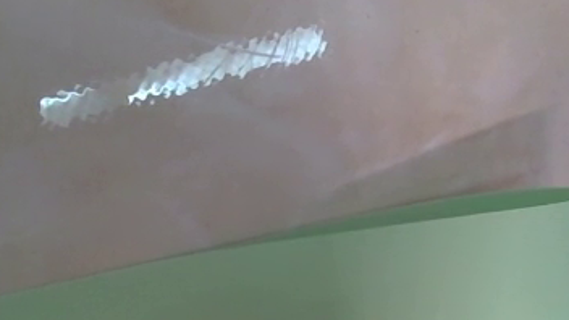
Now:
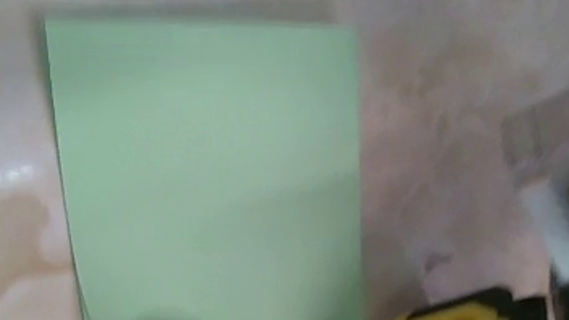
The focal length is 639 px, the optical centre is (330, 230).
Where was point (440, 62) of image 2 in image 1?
out of view
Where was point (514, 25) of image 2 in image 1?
out of view
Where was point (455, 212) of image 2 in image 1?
out of view
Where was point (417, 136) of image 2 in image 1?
out of view
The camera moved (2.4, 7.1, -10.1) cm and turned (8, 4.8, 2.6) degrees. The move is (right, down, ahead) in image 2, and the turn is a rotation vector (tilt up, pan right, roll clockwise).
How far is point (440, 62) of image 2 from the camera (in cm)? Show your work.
In image 1: out of view, so can't triangulate
Estimated depth ≈ 25.0 cm
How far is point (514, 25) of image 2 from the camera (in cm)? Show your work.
In image 1: out of view, so can't triangulate
Estimated depth ≈ 27.7 cm
